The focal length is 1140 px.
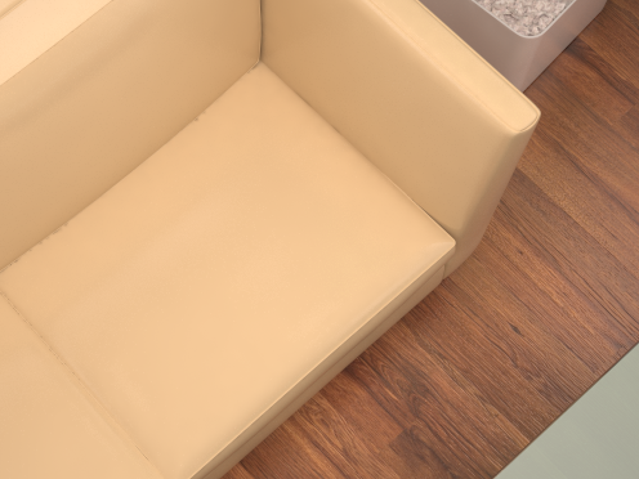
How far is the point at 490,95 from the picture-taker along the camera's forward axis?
203cm

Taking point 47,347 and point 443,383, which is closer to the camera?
point 47,347

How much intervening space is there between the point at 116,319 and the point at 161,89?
46cm

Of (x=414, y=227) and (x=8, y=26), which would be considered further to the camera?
(x=414, y=227)

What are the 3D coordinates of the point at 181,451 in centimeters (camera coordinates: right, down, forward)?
(-27, 41, 216)

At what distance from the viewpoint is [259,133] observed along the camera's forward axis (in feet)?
7.95

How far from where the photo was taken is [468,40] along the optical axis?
281cm

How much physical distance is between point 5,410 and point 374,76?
962mm

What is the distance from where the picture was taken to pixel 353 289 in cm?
228

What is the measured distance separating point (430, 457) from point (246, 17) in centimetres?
106

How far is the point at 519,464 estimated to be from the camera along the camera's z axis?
203 cm

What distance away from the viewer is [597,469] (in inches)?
79.9

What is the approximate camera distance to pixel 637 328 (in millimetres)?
2724

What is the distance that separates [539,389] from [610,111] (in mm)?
748

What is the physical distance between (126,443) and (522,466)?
0.75 metres

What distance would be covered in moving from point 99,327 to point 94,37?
1.89ft

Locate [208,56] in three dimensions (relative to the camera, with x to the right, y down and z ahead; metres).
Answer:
(-0.22, -0.37, 2.30)

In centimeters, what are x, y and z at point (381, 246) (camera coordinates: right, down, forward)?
(12, 2, 232)

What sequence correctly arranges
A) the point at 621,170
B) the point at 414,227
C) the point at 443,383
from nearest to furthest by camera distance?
the point at 414,227 < the point at 443,383 < the point at 621,170

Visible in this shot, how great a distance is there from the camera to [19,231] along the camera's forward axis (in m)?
2.23

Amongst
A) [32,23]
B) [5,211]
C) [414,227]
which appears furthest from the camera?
[414,227]

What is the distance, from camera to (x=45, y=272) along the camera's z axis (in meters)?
2.29
